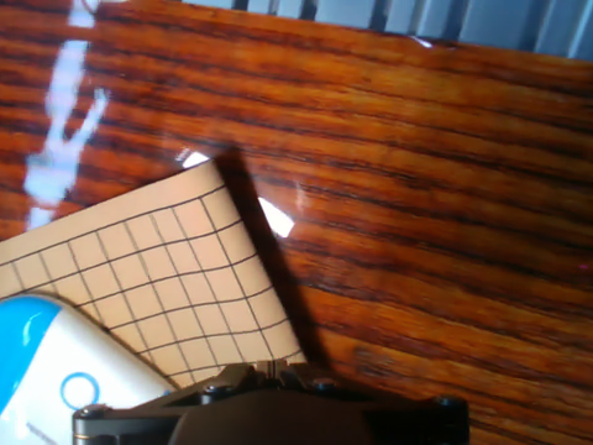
**Estimate how far from the lens the grid board seen at (x=153, y=292) is. (Unit: centimeters)**
About 36.0 cm.

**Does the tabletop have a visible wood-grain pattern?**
Yes, the tabletop has a clear wood-grain pattern.

**I'd like to know the distance between the grid board seen at (x=153, y=292) and the spot at (x=42, y=427). (Unit: centimeters)**
About 11.3 cm.

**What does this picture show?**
A glossy wood-grain surface holds a tan board marked with a dark grid, with a white and blue object at the lower left, a grey ridged object along the top edge and a dark gripper at the bottom.

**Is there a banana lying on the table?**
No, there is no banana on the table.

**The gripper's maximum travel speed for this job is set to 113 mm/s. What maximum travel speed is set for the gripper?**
113 mm/s

**is the spot at (x=266, y=47) further away than 50 cm from cam
Write 1 for yes and 0 for no.**
0

